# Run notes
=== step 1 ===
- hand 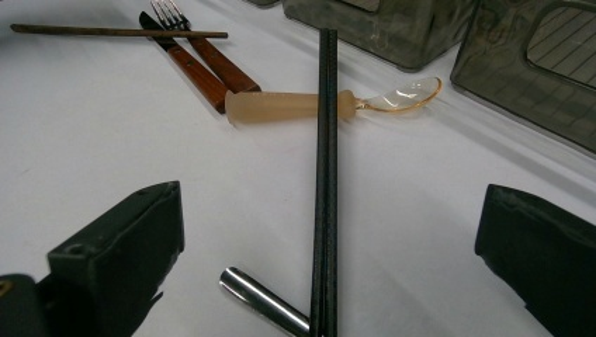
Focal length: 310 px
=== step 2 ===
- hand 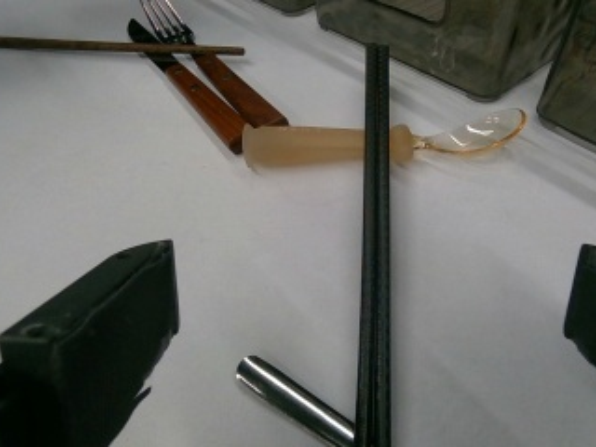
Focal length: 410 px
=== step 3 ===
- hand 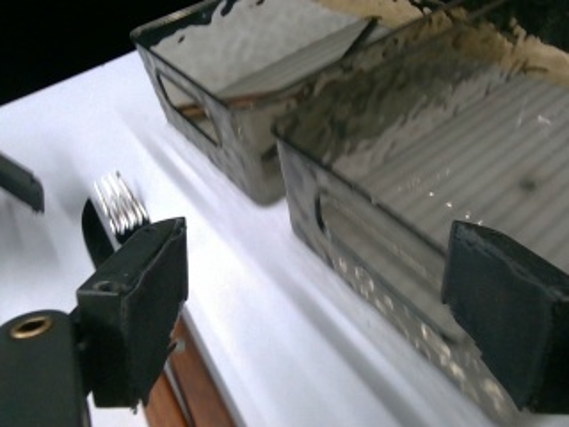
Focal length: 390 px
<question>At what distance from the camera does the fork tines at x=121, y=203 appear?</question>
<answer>272mm</answer>
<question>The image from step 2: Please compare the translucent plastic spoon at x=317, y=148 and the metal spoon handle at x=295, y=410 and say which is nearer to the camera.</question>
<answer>the metal spoon handle</answer>
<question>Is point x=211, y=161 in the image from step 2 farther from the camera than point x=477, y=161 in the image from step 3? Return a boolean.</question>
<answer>false</answer>
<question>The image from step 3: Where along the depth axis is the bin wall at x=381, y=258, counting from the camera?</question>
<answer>165mm</answer>
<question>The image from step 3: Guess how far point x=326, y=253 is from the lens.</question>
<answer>210mm</answer>
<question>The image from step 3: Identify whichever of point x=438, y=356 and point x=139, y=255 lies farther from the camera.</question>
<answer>point x=438, y=356</answer>
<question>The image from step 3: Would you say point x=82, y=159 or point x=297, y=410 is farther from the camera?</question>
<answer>point x=82, y=159</answer>
